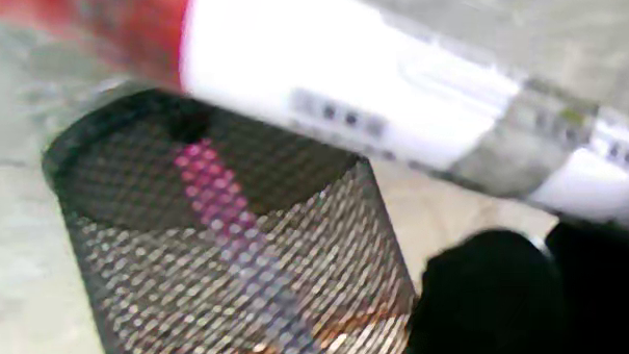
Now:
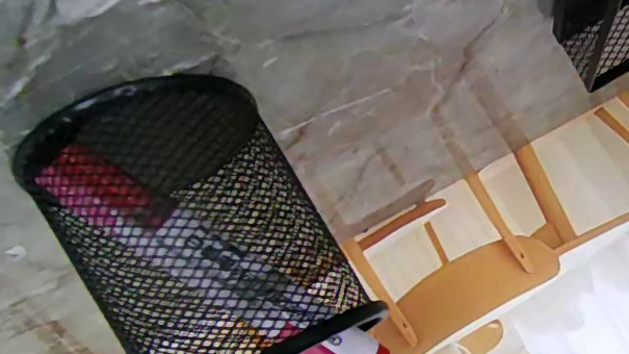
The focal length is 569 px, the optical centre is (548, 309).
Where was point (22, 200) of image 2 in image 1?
[25, 212]
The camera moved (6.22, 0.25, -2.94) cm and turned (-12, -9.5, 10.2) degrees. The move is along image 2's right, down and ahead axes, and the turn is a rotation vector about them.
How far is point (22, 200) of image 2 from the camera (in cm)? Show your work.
Match in image 1: (25, 212)
Lens distortion: too large to triangulate
Depth by eye ≈ 19.7 cm
